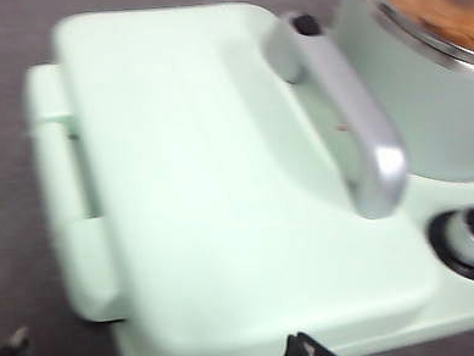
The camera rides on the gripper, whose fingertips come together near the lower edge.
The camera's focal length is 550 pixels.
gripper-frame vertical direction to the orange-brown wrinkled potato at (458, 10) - Up
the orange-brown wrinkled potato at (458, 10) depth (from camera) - 359 millimetres
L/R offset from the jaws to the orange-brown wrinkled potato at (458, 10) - Right by 191 millimetres
